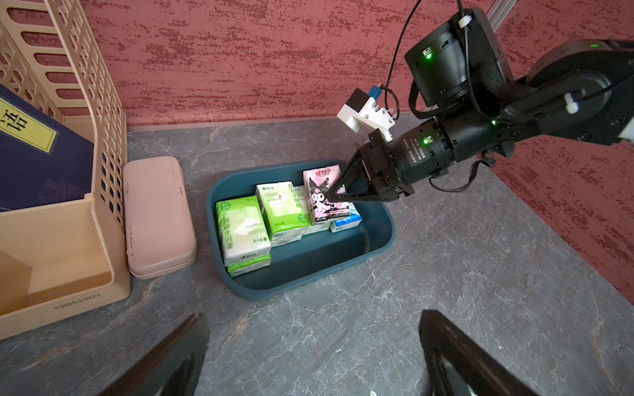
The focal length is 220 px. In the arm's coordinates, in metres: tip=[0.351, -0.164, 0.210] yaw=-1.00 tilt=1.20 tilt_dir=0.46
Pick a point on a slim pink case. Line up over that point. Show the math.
Slim pink case: at (158, 215)
Spot straight below the gripper: (268, 371)
Gap right in the picture ≈ -0.158 m
Gap up in the picture ≈ 0.142 m
Picture right, in the arm's axes = (cos(yaw), sin(yaw)) = (cos(-1.00), sin(-1.00)) = (0.540, -0.841)
Picture up, in the arm's axes = (-sin(yaw), cos(yaw)) = (0.841, 0.540)
Move = gap right * picture right + gap up * picture up = -0.158 * (0.540, -0.841) + 0.142 * (0.841, 0.540) = (0.034, 0.210) m
Goal = tip + move = (0.351, -0.164) + (0.034, 0.210) = (0.385, 0.046) m
Distance to move = sqrt(0.034^2 + 0.210^2) = 0.213 m
Already lined up (within 0.02 m)? 0.213 >= 0.02, so no
